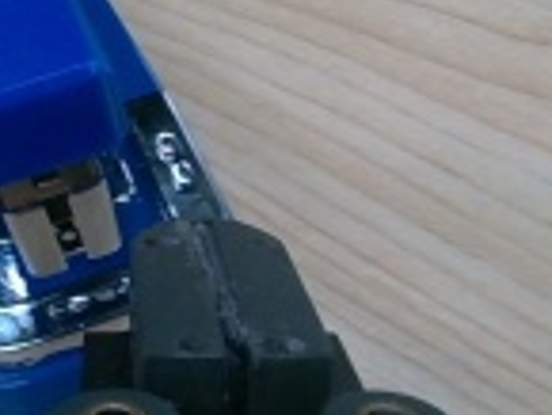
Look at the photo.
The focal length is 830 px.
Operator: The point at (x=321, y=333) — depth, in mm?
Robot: 81mm
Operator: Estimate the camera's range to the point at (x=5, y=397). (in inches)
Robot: 5.1in
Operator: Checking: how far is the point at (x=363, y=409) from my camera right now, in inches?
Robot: 2.9in
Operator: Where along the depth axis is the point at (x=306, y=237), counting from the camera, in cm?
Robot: 15.8cm
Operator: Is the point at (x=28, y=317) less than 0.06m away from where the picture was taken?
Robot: no
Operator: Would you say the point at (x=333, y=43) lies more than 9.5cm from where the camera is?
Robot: yes
